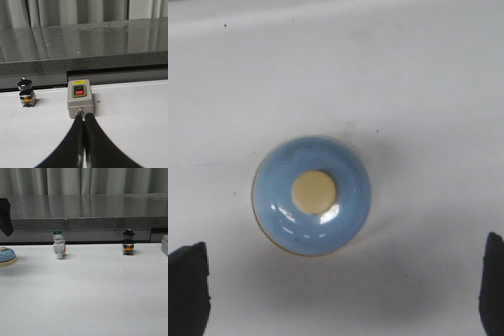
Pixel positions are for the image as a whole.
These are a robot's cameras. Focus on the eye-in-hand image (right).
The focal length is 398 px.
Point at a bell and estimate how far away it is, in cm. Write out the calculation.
Position in the image: (312, 195)
Opposite edges: (311, 136), (311, 255)
Apparent span = 255 − 136 = 119 px
Actual span ≈ 6.0 cm
Depth = focal length × actual span / apparent span = 398 × 6.0 / 119 = 20.1 cm
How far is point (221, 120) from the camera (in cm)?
22.5
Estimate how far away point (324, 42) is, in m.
0.234
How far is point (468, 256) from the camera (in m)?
0.231
